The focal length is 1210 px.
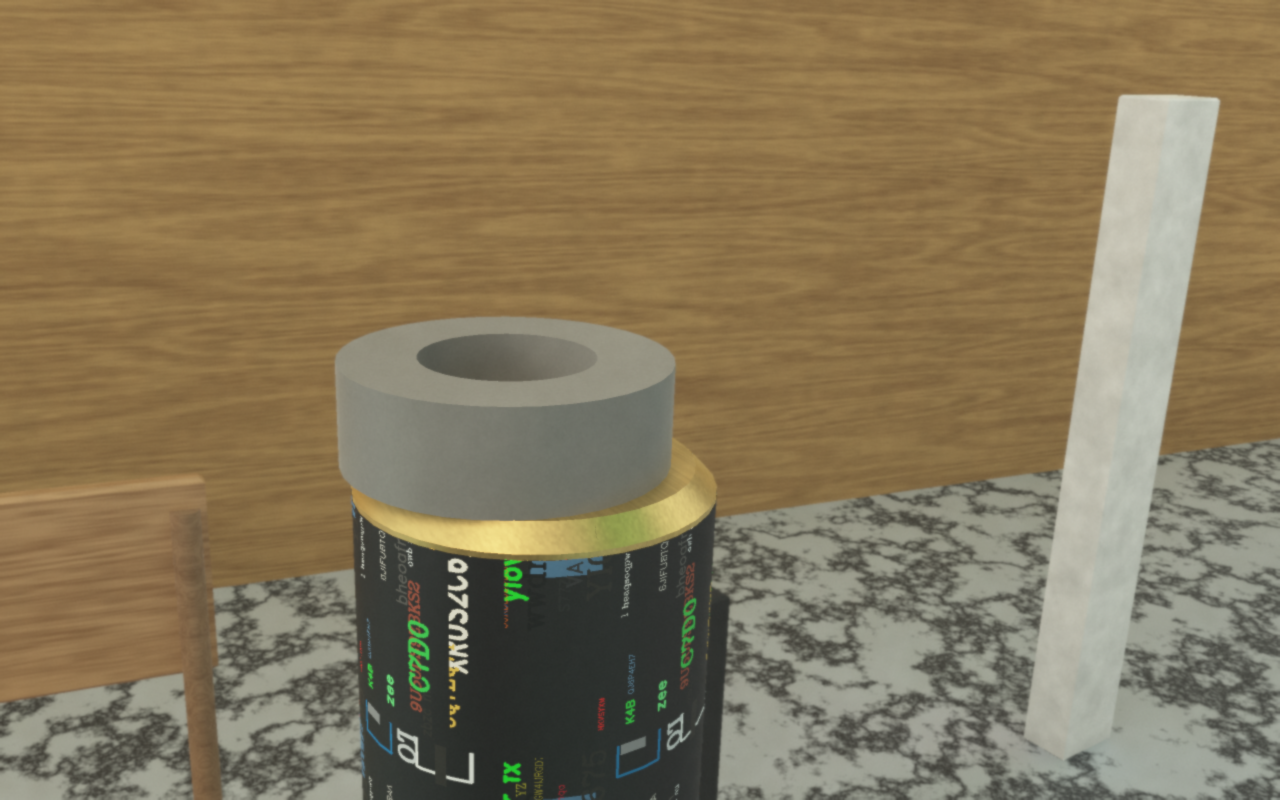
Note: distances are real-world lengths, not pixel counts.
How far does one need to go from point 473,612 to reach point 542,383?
1.52 inches

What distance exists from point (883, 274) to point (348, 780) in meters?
1.943

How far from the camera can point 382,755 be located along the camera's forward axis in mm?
214

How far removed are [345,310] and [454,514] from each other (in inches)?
103.48

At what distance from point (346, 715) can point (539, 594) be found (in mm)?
2262

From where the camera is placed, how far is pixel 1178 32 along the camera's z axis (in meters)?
3.470

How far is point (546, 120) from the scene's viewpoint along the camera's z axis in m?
2.795

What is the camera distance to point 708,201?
3022mm

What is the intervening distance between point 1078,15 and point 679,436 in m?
1.589

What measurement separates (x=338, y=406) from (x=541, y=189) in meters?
2.683

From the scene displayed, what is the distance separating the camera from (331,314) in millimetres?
2724

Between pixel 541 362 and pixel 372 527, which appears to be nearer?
pixel 372 527

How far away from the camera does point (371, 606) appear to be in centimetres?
20.8

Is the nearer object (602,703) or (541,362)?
(602,703)

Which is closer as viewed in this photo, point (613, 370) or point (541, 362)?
point (613, 370)

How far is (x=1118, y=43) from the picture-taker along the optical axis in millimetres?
3395

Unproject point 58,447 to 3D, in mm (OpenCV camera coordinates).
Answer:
(-1232, 101, 2572)

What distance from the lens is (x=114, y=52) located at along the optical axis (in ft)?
7.879

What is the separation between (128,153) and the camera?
2.464 metres

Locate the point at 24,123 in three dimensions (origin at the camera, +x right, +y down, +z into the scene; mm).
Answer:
(-1204, -541, 2374)

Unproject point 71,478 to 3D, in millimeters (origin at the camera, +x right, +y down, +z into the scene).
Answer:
(-1218, 168, 2600)
